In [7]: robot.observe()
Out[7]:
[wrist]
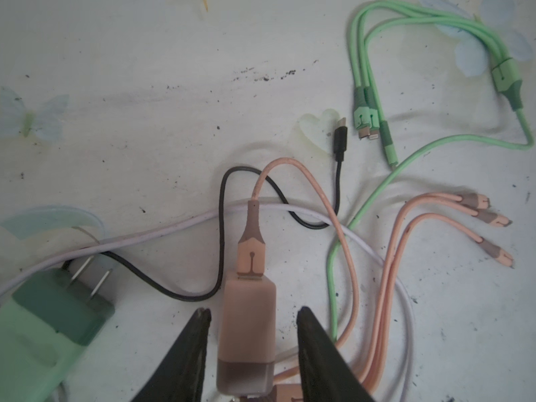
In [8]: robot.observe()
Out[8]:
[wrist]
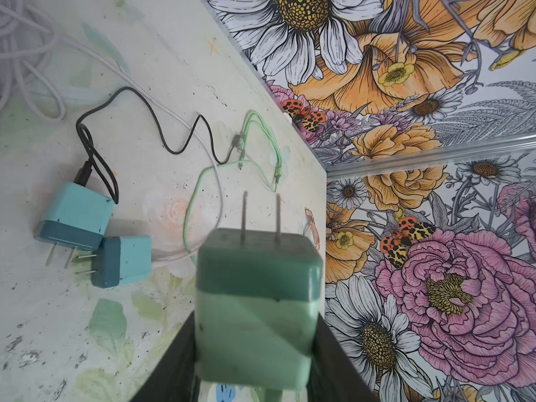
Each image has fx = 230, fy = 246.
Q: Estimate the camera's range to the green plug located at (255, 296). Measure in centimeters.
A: 7.1 cm
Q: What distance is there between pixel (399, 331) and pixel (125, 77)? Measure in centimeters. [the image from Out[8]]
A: 81.2 cm
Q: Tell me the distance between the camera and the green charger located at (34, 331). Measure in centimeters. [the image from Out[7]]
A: 9.9 cm
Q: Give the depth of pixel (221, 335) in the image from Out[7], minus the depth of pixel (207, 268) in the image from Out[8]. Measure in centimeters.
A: 3.5 cm
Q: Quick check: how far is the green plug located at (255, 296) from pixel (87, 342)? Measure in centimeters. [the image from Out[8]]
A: 21.8 cm
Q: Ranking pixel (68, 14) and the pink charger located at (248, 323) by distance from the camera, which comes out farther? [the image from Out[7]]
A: Pixel (68, 14)
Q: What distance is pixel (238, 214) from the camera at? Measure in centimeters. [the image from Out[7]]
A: 15.1 cm
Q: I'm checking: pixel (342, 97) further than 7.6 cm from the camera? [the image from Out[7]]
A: Yes
